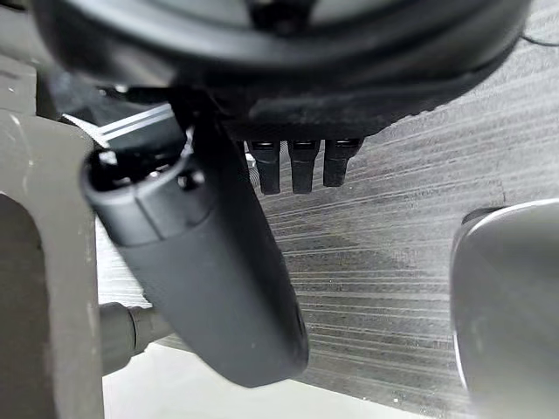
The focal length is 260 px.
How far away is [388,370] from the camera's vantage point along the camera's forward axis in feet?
1.976

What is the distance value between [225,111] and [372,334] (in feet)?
2.222

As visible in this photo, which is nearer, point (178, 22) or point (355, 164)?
point (178, 22)

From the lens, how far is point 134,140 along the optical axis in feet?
0.177

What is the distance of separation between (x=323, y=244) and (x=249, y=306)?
0.652 metres

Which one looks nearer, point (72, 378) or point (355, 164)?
point (72, 378)

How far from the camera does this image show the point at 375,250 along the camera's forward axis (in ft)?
2.038

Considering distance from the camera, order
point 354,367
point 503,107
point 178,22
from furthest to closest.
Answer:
point 354,367 > point 503,107 > point 178,22

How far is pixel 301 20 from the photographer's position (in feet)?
0.133

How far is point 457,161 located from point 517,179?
0.336 ft

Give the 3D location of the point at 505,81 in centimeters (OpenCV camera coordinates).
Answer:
(41.2, -24.9, 47.8)

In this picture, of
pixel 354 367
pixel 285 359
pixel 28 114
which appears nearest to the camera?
pixel 285 359

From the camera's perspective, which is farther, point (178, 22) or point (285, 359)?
point (285, 359)

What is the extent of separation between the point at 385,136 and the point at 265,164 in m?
0.541

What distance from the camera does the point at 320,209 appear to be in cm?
70.7

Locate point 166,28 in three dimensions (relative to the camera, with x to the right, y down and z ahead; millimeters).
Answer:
(-18, -28, 40)

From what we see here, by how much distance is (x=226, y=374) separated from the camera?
0.073 m

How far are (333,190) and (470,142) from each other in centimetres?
30.3

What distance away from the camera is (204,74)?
4.7 centimetres

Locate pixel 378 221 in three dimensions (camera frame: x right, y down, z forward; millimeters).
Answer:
(224, 14, 616)

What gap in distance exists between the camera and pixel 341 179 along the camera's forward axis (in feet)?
0.556

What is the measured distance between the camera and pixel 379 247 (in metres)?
0.614

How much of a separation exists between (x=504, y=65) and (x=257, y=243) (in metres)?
0.656
